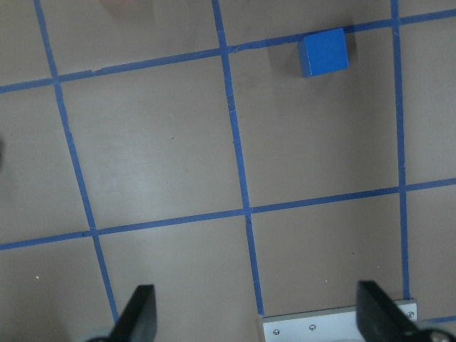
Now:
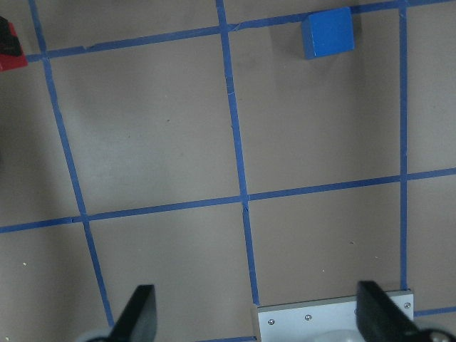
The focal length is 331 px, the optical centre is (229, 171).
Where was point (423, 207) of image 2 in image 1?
[423, 217]
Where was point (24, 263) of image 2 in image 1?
[37, 277]
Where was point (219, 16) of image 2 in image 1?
[220, 39]
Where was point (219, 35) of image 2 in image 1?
[219, 56]
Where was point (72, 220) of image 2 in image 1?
[82, 235]
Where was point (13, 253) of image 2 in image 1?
[26, 267]
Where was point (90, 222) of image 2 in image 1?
[100, 236]
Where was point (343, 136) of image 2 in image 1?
[342, 150]
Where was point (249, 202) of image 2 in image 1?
[252, 215]
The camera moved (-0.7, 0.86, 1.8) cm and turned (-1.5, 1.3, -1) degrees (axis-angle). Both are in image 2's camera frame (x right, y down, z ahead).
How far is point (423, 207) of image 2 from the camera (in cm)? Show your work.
Same point in image 1: (423, 217)
Lens distortion: small
With the camera's turn undone = (423, 217) rotated by (1.5, -1.3, 1) degrees = (412, 211)
Disparity in x = 412 - 423 = -11 px
Pixels from centre = 412 - 229 = 183 px
Depth = (focal length · move right - pixels from centre · move ahead) / disparity = (331 · (-0.7) - 183 · 1.8) / (-11) = (-231.7 - 329.4) / (-11) = -561.1 / (-11) = 51.0 cm
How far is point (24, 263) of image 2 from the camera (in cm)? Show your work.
Same point in image 1: (37, 277)
Lens distortion: small
With the camera's turn undone = (37, 277) rotated by (1.5, -1.3, 1) degrees = (27, 265)
Disparity in x = 27 - 24 = 3 px, too small to triangulate
Depth by eye ≈ 52.7 cm
